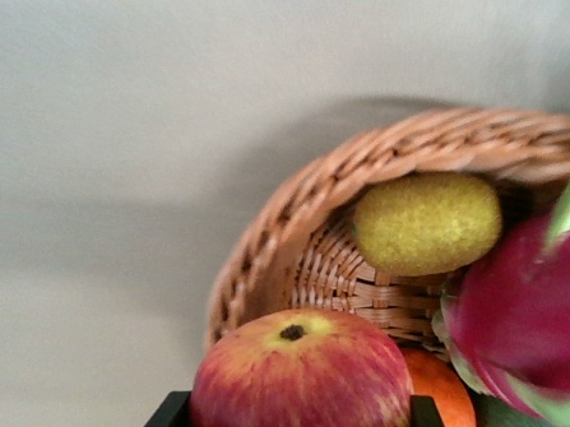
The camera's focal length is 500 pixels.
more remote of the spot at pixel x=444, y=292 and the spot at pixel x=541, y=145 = the spot at pixel x=444, y=292
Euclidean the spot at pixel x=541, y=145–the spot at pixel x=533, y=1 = 84mm
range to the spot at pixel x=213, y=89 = 257mm
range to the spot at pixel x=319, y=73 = 250mm
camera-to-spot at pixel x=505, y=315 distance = 195mm
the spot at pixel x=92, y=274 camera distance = 300mm
